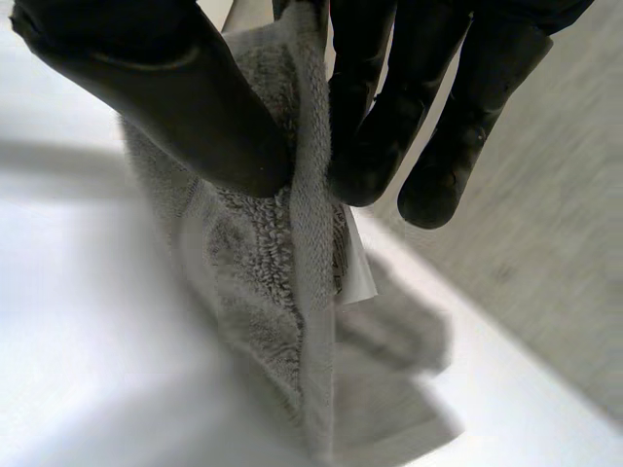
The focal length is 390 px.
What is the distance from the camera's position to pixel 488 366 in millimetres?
498

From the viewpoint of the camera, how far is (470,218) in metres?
0.622

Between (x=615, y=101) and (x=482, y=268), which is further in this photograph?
(x=482, y=268)

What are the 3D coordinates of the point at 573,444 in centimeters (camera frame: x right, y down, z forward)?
(31.1, 25.0, 44.5)

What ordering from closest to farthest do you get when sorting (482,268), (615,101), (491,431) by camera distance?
(491,431), (615,101), (482,268)

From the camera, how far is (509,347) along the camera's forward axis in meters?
0.581

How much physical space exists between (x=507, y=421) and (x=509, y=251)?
270 mm

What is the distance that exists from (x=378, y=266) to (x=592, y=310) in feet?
1.008

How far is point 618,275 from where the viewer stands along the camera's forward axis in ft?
1.708

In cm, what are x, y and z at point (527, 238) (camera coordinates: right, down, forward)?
(33.2, 1.3, 57.8)

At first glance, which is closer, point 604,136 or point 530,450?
point 530,450

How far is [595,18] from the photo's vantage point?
51.0 centimetres

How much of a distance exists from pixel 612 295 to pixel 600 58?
323 mm

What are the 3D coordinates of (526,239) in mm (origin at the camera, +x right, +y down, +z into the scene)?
(331, 14, 579)

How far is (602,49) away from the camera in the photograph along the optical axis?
509 millimetres

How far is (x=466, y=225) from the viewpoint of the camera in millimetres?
626

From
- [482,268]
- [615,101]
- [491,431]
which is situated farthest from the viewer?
[482,268]

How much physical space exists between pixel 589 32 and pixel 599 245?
11.45 inches

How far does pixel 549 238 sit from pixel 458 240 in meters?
0.131

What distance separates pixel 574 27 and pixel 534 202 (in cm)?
24.4

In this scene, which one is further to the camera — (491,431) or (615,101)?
(615,101)

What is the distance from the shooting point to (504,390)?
46.7 centimetres

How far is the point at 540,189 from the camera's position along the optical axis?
56.3 cm
